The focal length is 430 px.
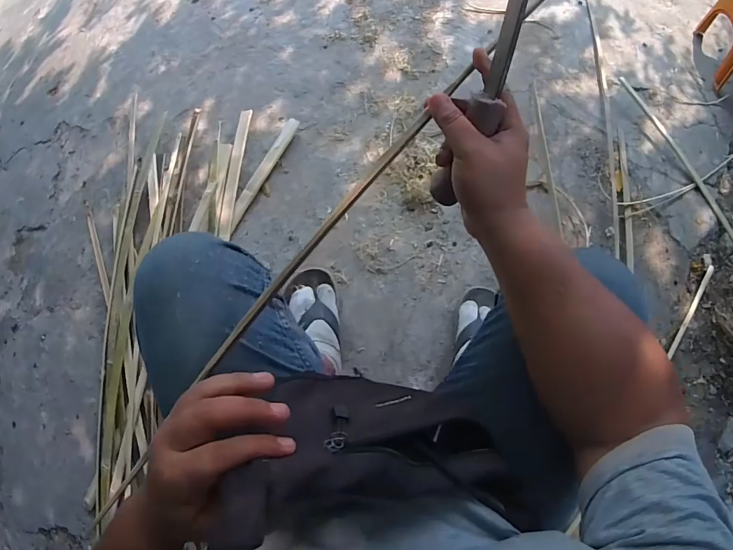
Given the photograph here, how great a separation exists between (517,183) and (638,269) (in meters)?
0.635

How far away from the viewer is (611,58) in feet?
2.851

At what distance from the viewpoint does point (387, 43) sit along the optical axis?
928mm

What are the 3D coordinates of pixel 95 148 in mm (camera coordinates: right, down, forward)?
(-682, -289, 880)

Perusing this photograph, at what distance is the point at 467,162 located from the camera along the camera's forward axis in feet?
1.059

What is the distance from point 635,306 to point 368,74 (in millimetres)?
788

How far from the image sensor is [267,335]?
420mm

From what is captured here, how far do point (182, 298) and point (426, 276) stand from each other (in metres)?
0.511

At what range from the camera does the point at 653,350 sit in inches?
11.07

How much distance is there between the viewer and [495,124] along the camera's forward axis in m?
0.327

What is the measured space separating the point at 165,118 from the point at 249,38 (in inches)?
12.28

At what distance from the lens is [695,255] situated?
75.6 cm

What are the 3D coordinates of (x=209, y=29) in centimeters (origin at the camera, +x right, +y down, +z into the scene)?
(-45.0, -65.1, 98.4)

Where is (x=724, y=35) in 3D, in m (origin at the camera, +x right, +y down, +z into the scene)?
(1.137, -0.739, 0.852)

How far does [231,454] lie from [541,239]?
0.874ft

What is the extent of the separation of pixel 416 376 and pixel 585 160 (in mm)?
587

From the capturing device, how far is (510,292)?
345mm

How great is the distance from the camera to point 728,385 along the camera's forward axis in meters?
0.688
